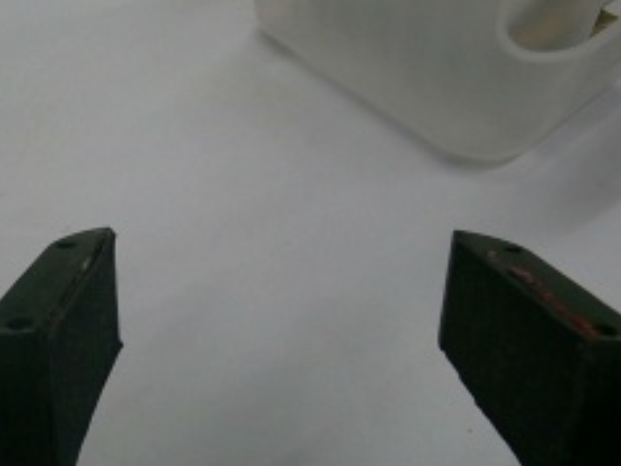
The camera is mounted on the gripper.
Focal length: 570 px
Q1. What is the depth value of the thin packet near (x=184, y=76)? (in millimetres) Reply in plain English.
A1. I don't see the thin packet anywhere in the frame.

